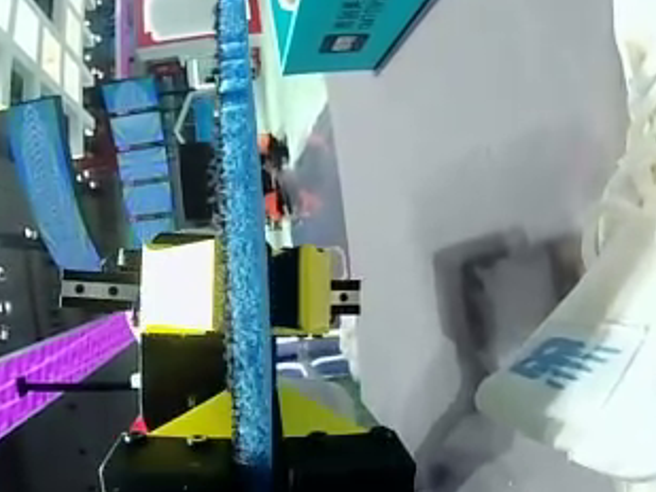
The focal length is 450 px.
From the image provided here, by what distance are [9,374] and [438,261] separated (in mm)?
7760

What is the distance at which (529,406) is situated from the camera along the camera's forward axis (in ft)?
0.298

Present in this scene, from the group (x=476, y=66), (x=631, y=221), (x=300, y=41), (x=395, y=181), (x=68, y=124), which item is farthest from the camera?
(x=68, y=124)

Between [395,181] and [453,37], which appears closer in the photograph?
[453,37]

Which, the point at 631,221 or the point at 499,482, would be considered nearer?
the point at 631,221

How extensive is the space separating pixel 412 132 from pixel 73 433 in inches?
312.82

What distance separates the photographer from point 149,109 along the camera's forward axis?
717.2 cm

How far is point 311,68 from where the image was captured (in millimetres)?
581

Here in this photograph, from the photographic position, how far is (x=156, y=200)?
740.1cm

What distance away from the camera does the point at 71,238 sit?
683.8cm

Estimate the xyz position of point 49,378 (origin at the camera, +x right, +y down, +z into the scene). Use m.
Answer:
(-4.935, 2.502, 6.772)

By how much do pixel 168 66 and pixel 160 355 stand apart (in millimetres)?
8268

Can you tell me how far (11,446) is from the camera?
5629 mm

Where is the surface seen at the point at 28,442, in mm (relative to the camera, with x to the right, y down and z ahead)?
(-5016, 3539, 5987)

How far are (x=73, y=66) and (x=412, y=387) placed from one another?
8.676 metres

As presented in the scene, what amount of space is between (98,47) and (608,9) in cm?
906.1

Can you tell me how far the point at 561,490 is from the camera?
0.945 ft

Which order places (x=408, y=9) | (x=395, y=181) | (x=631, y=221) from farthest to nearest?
(x=395, y=181) → (x=408, y=9) → (x=631, y=221)

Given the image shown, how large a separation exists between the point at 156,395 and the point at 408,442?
570 mm

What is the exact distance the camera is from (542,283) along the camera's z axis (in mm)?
324

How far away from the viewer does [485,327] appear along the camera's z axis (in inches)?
16.52

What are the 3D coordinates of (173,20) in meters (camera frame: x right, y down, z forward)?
(-2.505, -3.823, 6.557)

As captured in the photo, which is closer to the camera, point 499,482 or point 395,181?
point 499,482
